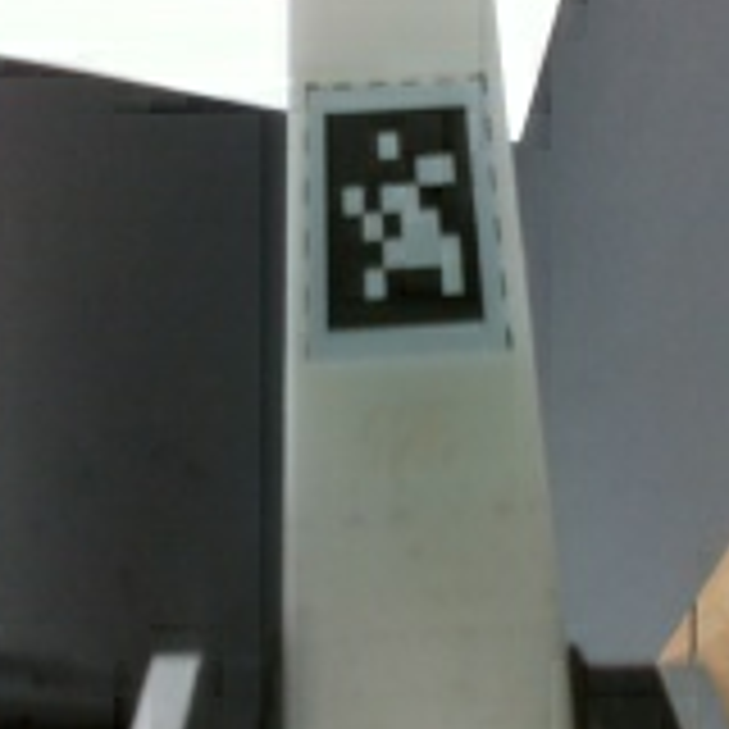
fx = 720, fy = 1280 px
Seen from the camera, the point at (293, 444) lies at a depth of 7cm.
The range from the camera to the point at (571, 549) is 35cm.
The distance from the camera to the point at (170, 471) is 31cm.
The distance from the camera to the point at (248, 412) comes out to 29cm.
The real-world distance between the point at (248, 412) and the point at (385, 462) is approximately 22cm.
